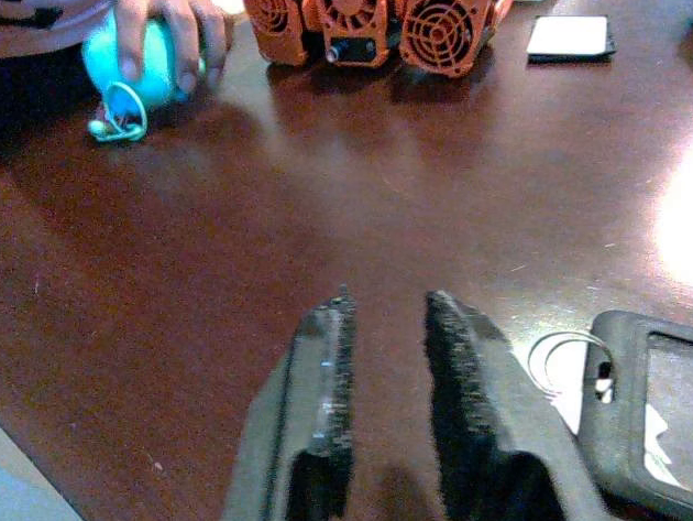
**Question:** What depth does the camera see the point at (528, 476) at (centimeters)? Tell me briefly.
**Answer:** 6.6 cm or so.

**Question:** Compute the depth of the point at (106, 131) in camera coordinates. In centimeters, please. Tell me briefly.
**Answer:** 35.0 cm.

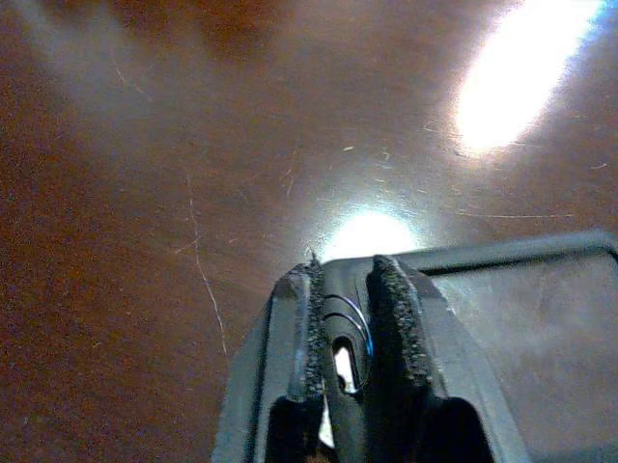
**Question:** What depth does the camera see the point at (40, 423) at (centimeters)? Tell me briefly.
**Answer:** 9.9 cm or so.

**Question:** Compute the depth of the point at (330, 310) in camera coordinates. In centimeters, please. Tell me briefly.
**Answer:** 10.4 cm.

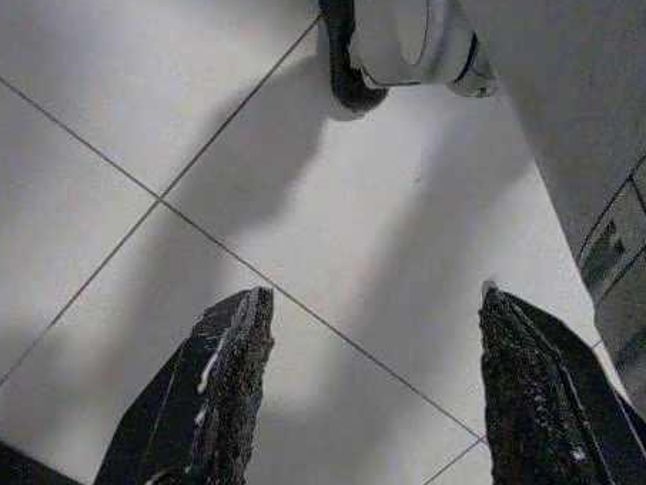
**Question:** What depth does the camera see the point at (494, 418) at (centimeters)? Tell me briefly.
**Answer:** 10.5 cm or so.

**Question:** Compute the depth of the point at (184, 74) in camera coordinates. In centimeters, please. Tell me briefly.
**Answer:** 57.5 cm.

